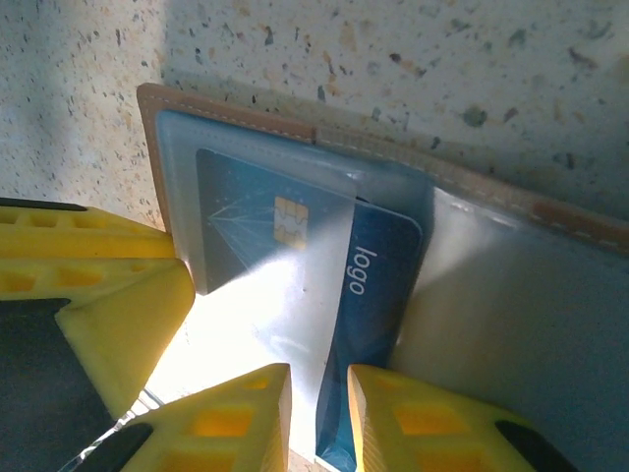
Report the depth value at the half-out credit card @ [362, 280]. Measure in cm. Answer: I'd say 7.6 cm.
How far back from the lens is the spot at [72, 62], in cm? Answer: Depth: 13.2 cm.
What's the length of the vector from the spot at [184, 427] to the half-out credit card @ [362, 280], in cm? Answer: Roughly 4.1 cm.
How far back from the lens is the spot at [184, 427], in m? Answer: The camera is 0.064 m from the spot at [184, 427].
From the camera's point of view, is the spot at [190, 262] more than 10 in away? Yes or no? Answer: No.
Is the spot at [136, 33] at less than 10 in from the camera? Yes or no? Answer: Yes.
